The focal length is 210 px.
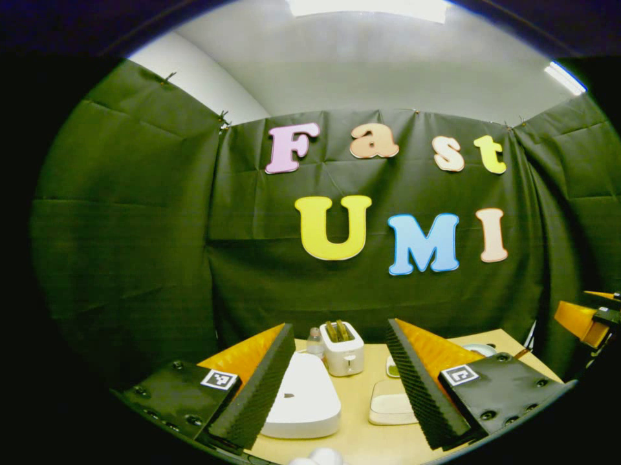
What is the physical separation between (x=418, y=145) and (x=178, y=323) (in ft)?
5.14

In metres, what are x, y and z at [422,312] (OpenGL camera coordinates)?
(0.542, -0.456, -0.845)

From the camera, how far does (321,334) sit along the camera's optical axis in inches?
27.18

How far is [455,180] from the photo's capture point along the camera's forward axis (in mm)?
834

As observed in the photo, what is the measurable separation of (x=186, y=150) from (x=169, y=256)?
613 mm

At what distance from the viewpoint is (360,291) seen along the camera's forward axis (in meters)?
0.91

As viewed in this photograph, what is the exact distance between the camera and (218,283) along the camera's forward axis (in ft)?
3.34

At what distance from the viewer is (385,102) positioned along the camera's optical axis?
2.10 metres

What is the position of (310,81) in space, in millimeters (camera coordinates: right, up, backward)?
(-88, 2168, -1956)

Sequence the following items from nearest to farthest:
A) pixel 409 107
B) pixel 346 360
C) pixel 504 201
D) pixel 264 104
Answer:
pixel 346 360, pixel 504 201, pixel 409 107, pixel 264 104

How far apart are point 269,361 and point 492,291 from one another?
1.20 m

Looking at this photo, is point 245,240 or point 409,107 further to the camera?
point 409,107

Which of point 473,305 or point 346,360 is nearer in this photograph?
point 346,360

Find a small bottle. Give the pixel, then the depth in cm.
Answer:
(314, 341), 65.4 cm

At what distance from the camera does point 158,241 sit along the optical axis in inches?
29.31

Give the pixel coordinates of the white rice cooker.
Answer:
(301, 403)

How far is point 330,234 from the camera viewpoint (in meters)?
0.95

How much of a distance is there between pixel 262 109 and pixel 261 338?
132.26 inches

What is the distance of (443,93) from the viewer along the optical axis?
155.1cm

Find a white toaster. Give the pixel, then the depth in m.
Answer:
[342,349], 0.585 m
